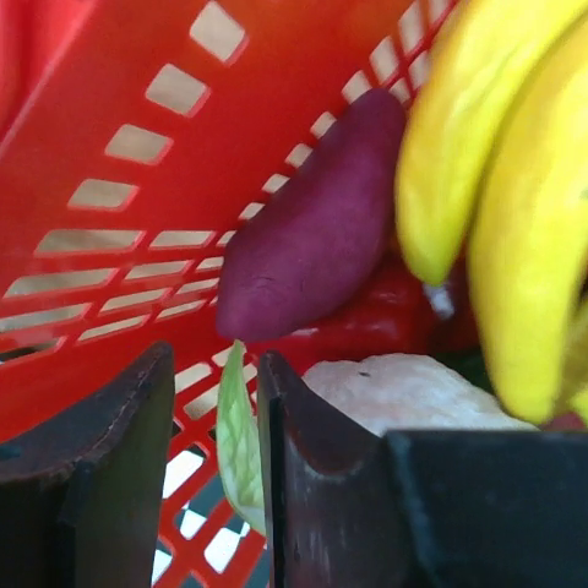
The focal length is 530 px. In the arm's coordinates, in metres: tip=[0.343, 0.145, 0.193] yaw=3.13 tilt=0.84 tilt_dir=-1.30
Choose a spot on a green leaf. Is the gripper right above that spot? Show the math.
Green leaf: at (240, 441)
Where the gripper would land: (262, 326)
Offset right in the picture ≈ 0.003 m
Offset up in the picture ≈ -0.030 m
Picture right, in the arm's axes = (cos(yaw), sin(yaw)) = (cos(3.13), sin(3.13)) = (-1.000, 0.012)
Picture up, in the arm's axes = (-sin(yaw), cos(yaw)) = (-0.012, -1.000)
Move = offset right × picture right + offset up × picture up = 0.003 × (-1.000, 0.012) + (-0.030) × (-0.012, -1.000) = (-0.003, 0.030) m
Goal = tip + move = (0.343, 0.145) + (-0.003, 0.030) = (0.340, 0.175) m
Length of the move = √((-0.003)² + 0.030²) = 0.030 m
Lined up (within 0.02 m)? 0.030 ≥ 0.02, so no
